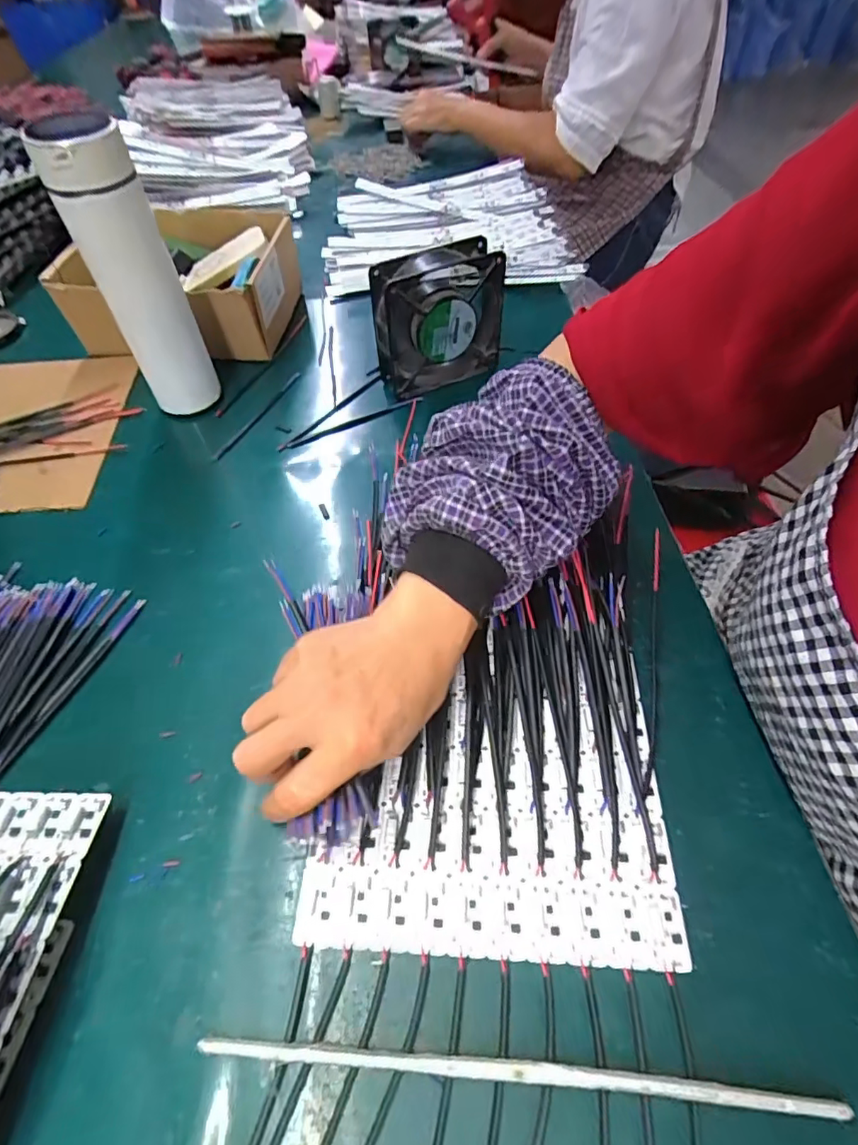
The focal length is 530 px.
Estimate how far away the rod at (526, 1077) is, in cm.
23.6
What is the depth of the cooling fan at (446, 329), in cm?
52.1
